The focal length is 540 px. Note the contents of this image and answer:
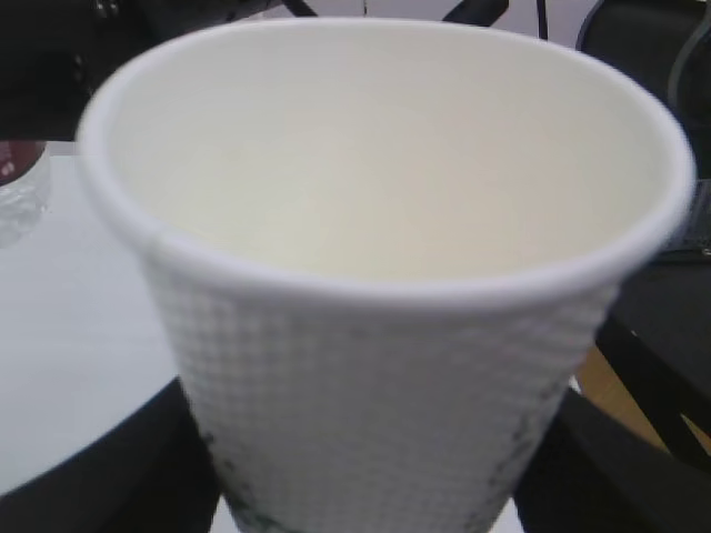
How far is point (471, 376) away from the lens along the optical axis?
0.063 meters

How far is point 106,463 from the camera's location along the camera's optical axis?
7.7 centimetres

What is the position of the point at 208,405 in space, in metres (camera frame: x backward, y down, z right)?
(-0.077, 0.022, -0.021)

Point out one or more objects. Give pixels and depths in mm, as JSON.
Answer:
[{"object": "dotted cup", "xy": [378, 365], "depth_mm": 60}]

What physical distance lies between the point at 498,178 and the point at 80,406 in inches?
11.48

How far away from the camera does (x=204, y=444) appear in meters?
0.098

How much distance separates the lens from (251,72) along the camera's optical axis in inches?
4.00

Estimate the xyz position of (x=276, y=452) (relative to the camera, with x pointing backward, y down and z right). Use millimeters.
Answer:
(-75, 28, -11)

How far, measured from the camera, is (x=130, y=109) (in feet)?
0.261

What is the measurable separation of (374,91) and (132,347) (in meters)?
0.299

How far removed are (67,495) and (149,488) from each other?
0.037 feet

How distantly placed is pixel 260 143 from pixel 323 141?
0.015 metres

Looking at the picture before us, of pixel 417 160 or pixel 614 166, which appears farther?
pixel 417 160

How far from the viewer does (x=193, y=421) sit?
3.69 inches

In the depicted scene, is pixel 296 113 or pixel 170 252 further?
pixel 296 113

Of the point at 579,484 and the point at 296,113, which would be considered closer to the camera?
the point at 579,484

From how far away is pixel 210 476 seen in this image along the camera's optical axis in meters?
0.103

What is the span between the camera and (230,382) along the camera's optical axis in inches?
2.71
